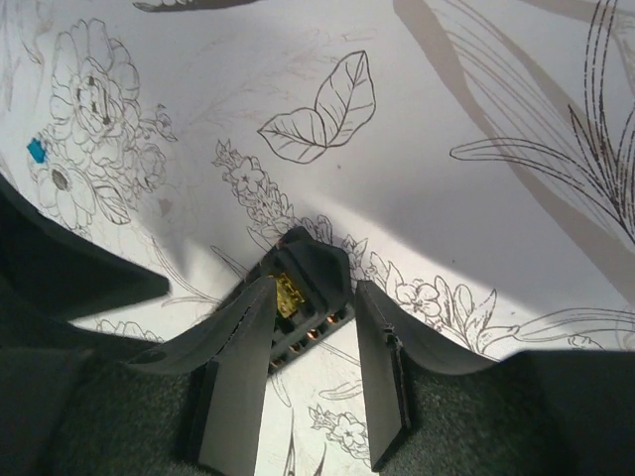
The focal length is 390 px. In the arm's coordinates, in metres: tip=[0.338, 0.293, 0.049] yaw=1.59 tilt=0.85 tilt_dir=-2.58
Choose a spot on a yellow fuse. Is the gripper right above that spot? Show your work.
Yellow fuse: pixel (290, 297)
Where the gripper would land: (349, 267)
Gap right in the image ~ -0.021 m
Gap up in the image ~ -0.014 m
Image right, in the arm's axes = (cos(yaw), sin(yaw)) = (cos(1.59), sin(1.59)) = (-0.019, 1.000)
Image up, in the arm's axes = (-sin(yaw), cos(yaw)) = (-1.000, -0.019)
Move = gap right * image right + gap up * image up = -0.021 * (-0.019, 1.000) + (-0.014) * (-1.000, -0.019) = (0.014, -0.021) m
Target = tip + move = (0.338, 0.293) + (0.014, -0.021) = (0.352, 0.272) m
Distance to move = sqrt(0.014**2 + (-0.021)**2) = 0.025 m
Lined up (within 0.02 m)? 0.025 >= 0.02, so no
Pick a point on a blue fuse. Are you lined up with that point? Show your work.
Blue fuse: pixel (38, 154)
Where the gripper would land: (349, 267)
Gap right in the image ~ -0.283 m
Gap up in the image ~ 0.057 m
Image right, in the arm's axes = (cos(yaw), sin(yaw)) = (cos(1.59), sin(1.59)) = (-0.019, 1.000)
Image up, in the arm's axes = (-sin(yaw), cos(yaw)) = (-1.000, -0.019)
Move = gap right * image right + gap up * image up = -0.283 * (-0.019, 1.000) + 0.057 * (-1.000, -0.019) = (-0.052, -0.284) m
Target = tip + move = (0.338, 0.293) + (-0.052, -0.284) = (0.286, 0.009) m
Distance to move = sqrt((-0.052)**2 + (-0.284)**2) = 0.289 m
Lined up (within 0.02 m)? 0.289 >= 0.02, so no
